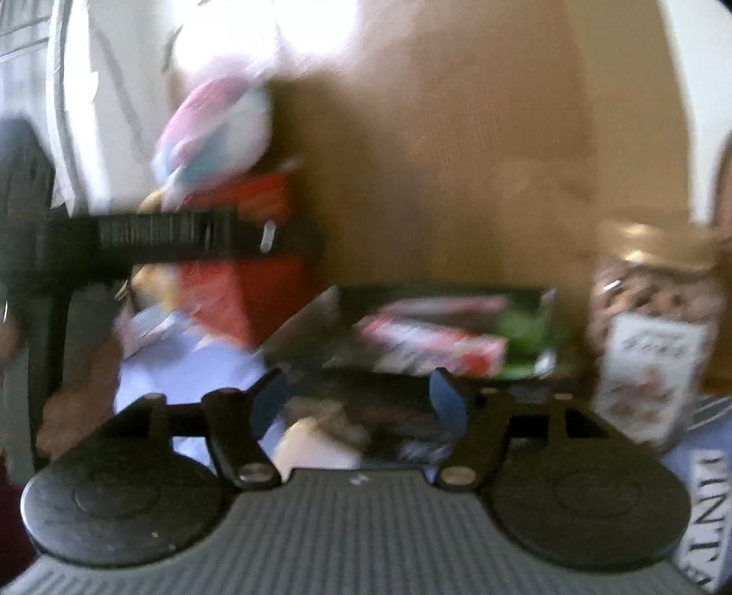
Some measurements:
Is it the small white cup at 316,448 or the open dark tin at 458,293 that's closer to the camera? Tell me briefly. The small white cup.
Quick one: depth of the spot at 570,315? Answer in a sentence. The depth is 26.8 cm.
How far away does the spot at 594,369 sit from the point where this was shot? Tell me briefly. 17.3 cm or so.
